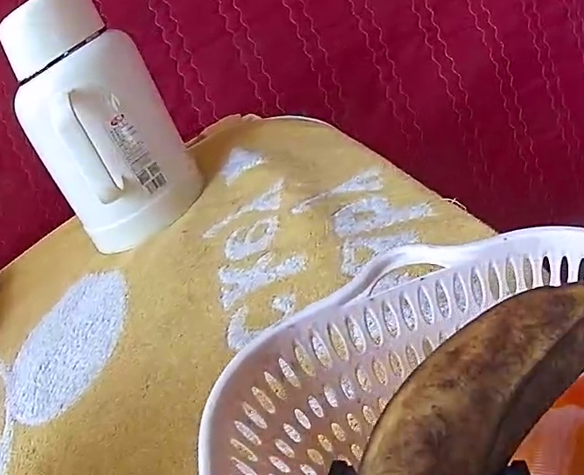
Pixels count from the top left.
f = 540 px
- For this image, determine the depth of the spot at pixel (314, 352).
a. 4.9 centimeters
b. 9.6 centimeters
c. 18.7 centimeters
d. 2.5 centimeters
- c. 18.7 centimeters
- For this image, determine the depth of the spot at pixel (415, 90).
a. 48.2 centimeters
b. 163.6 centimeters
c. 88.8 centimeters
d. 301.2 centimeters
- c. 88.8 centimeters
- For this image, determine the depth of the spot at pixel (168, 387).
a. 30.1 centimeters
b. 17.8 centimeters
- a. 30.1 centimeters
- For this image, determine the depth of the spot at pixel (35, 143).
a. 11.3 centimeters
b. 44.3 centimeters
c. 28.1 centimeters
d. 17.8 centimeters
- b. 44.3 centimeters
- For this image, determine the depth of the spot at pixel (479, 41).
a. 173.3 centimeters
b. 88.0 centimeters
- b. 88.0 centimeters
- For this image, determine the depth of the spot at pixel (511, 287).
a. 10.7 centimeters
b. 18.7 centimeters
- b. 18.7 centimeters
